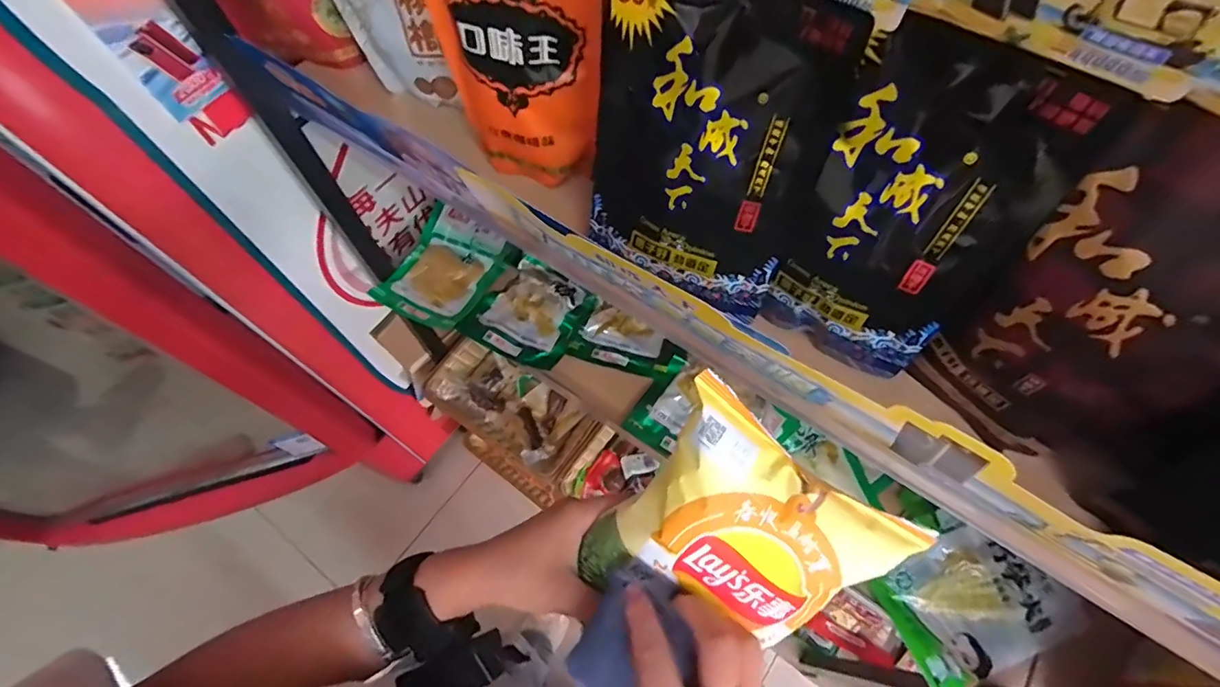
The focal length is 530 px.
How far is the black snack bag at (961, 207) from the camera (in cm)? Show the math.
Opposite edges: (1013, 46), (877, 375)
Real size ≈ 20.8 cm
Size in pixels = √((1013 - 877)² + (375 - 46)²) = 356 px
Depth = focal length · real size / size in pixels = 530 · 20.8 / 356 = 31.0 cm
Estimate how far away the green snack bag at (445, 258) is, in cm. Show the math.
Opposite edges: (480, 225), (408, 319)
Real size ≈ 18.4 cm
Size in pixels = √((480 - 408)² + (319 - 225)²) = 118 px
Depth = focal length · real size / size in pixels = 530 · 18.4 / 118 = 82.6 cm
